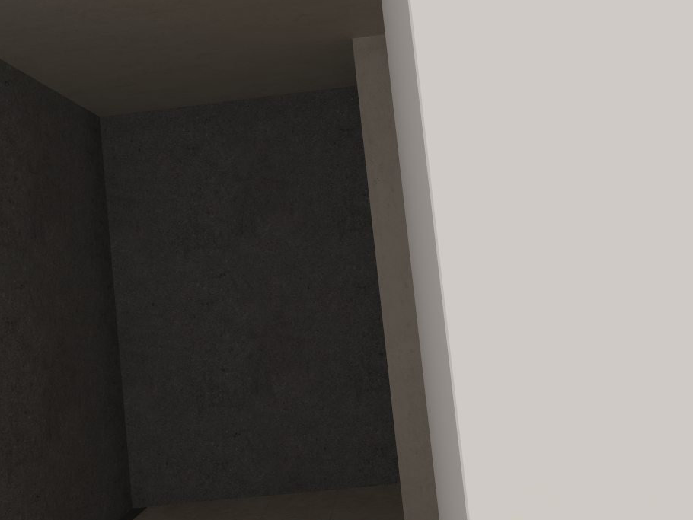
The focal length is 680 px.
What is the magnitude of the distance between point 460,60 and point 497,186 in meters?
0.09

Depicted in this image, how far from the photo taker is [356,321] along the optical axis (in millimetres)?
4216

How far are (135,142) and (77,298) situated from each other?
1125mm

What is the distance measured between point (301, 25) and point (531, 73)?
3.00 metres

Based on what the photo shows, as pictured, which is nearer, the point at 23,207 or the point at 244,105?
the point at 23,207

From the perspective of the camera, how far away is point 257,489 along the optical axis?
166 inches

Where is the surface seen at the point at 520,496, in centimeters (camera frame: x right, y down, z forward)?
(11, 15, 43)

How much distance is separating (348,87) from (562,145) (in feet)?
13.1

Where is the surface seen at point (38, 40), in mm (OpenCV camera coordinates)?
(-1420, -1011, 3113)

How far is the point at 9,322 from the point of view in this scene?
10.3ft

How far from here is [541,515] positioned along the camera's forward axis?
42cm

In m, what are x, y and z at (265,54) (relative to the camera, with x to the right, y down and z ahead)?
(-0.43, -1.09, 3.58)

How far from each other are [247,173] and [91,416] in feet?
5.59

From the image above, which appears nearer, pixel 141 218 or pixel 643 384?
pixel 643 384

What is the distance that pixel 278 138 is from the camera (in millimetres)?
4297

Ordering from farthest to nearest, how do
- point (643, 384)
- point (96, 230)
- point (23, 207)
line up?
point (96, 230), point (23, 207), point (643, 384)

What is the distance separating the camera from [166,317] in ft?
14.1

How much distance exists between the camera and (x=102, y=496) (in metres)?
3.87

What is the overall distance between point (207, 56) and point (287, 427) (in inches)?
88.4

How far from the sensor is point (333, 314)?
4227 millimetres

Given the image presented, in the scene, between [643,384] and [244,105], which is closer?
[643,384]

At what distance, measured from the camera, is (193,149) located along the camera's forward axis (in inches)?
171

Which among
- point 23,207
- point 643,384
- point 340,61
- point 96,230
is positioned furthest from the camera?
point 96,230
